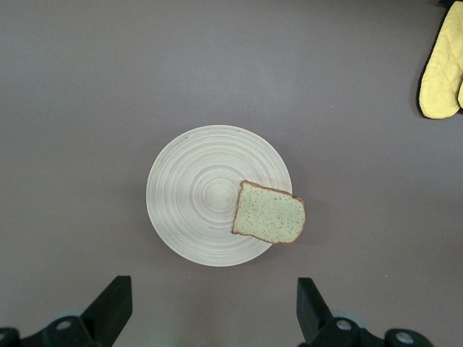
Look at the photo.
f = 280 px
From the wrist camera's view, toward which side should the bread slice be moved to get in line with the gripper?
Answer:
left
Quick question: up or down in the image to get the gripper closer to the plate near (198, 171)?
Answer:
up
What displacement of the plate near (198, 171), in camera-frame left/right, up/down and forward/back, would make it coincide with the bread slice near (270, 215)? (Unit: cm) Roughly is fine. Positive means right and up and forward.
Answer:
[15, -9, -2]
